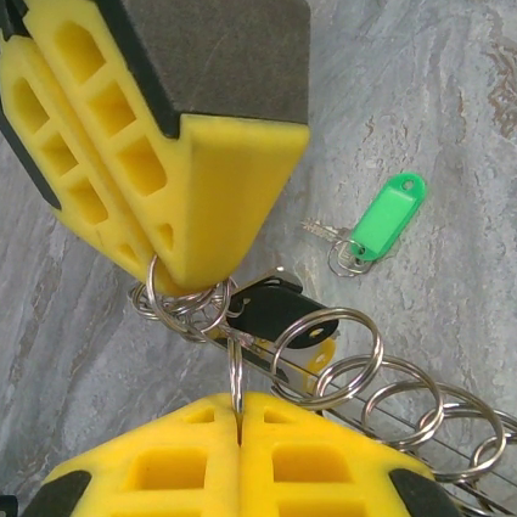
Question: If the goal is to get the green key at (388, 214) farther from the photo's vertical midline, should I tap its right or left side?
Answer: left

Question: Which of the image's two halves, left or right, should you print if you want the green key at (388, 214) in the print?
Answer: right

